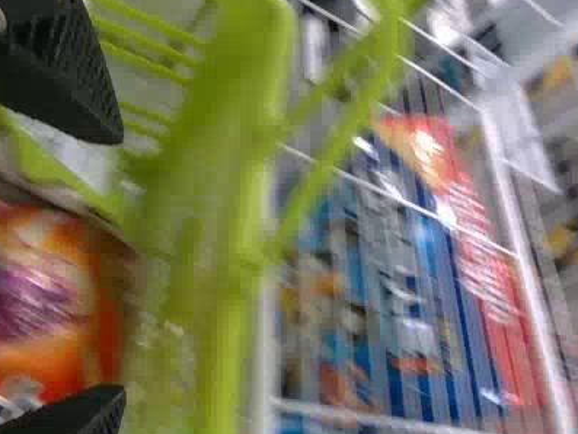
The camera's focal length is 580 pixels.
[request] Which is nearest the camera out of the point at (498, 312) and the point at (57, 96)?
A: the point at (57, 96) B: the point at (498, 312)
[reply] A
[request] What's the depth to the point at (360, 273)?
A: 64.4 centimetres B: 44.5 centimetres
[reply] B
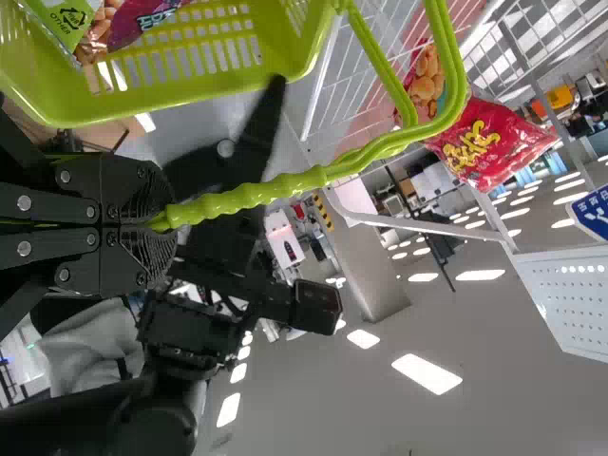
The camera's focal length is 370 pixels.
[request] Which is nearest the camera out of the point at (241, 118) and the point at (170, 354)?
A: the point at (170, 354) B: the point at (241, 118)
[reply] A
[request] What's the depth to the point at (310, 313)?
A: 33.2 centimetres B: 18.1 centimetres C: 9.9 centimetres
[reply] A
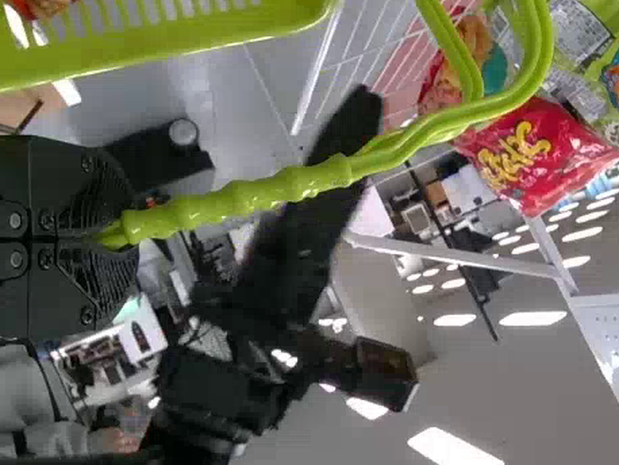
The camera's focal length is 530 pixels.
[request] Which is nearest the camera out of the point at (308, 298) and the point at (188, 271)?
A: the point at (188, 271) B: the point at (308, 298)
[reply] B
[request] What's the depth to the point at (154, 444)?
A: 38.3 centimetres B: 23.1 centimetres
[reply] A
